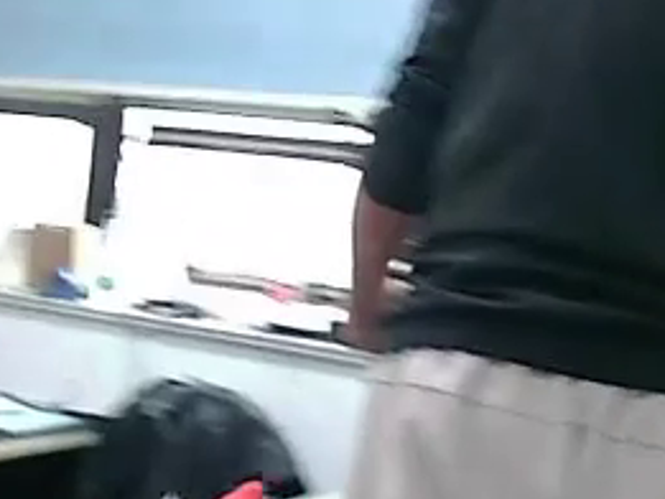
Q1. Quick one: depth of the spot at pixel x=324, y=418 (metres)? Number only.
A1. 2.17

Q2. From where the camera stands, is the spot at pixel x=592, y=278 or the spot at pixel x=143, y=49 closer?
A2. spot at pixel x=592, y=278

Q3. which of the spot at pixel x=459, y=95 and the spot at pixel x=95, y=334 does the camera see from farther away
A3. spot at pixel x=95, y=334

